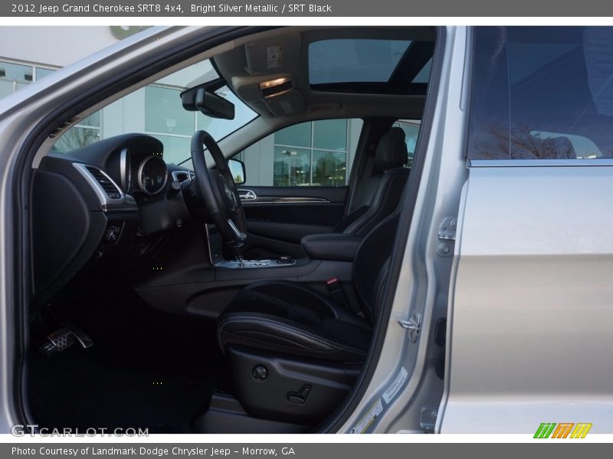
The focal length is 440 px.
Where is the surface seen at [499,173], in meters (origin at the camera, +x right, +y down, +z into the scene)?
(0.43, -0.13, 0.99)

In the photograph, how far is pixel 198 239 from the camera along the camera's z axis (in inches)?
95.3

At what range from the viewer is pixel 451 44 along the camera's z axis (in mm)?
1108

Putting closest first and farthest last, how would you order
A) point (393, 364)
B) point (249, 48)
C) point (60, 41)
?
point (393, 364) → point (249, 48) → point (60, 41)

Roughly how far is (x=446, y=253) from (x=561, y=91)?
0.47 metres

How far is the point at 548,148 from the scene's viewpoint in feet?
3.36

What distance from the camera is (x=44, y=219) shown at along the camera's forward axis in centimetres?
133

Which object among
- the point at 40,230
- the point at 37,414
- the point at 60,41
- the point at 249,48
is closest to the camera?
the point at 40,230

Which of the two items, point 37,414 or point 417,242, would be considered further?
point 37,414

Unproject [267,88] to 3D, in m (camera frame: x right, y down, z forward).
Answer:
(-0.25, -0.92, 2.91)

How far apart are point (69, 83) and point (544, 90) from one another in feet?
3.93

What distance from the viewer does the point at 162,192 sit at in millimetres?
2094

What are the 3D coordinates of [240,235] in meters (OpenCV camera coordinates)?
(-0.30, 0.03, 2.03)

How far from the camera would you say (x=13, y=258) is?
1.12 meters

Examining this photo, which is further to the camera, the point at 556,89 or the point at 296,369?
the point at 296,369

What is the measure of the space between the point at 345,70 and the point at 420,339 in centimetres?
225

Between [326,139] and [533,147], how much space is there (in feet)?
10.6

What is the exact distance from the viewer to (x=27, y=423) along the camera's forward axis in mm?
1121

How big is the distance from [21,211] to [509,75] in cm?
127

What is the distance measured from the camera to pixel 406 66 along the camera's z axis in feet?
8.93

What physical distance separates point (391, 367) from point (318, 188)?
9.27ft

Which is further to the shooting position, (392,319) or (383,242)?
(383,242)

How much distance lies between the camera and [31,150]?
1.18 m
